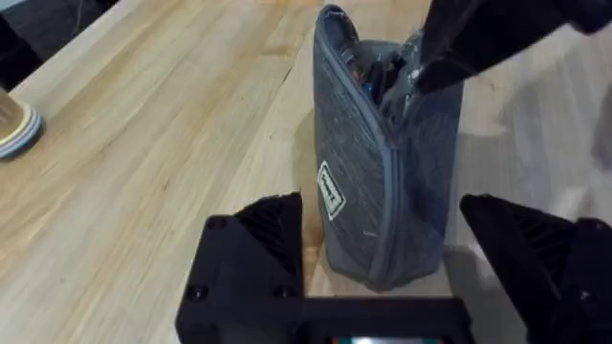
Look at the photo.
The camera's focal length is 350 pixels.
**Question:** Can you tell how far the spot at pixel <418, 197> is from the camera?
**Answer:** 19.9 cm

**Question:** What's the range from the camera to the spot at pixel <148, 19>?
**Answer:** 49.1 cm

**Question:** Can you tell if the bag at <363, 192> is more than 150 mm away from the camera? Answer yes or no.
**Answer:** Yes

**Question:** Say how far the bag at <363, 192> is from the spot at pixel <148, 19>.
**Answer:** 44.6 cm

